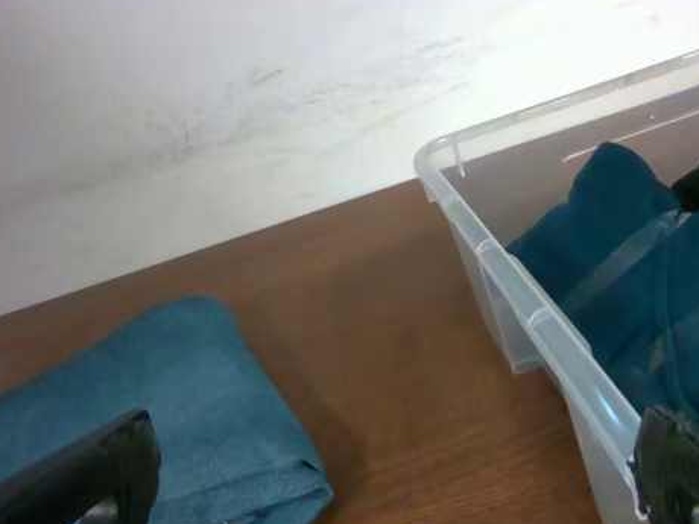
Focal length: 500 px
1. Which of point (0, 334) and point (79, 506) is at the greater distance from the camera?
point (0, 334)
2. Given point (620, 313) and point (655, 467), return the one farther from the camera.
point (620, 313)
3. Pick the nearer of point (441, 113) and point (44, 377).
point (44, 377)
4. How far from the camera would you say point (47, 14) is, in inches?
20.5
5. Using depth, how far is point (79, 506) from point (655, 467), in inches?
3.7
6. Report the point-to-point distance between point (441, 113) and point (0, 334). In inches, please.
23.2
